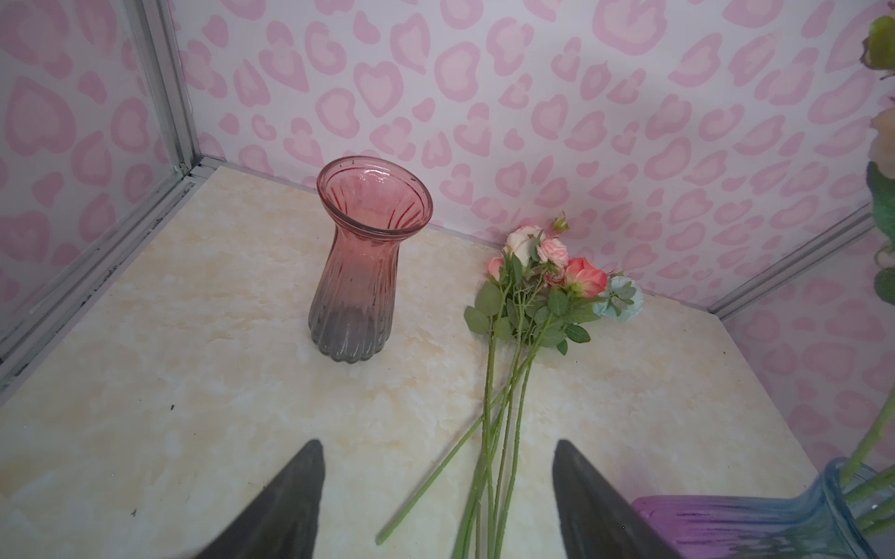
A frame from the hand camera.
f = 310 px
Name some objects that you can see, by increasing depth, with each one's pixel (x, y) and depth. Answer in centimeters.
1. pink glass vase: [335, 343], 35.3 cm
2. pink rose: [581, 277], 51.4 cm
3. pink rose: [552, 250], 52.6 cm
4. light blue flower: [603, 309], 58.2 cm

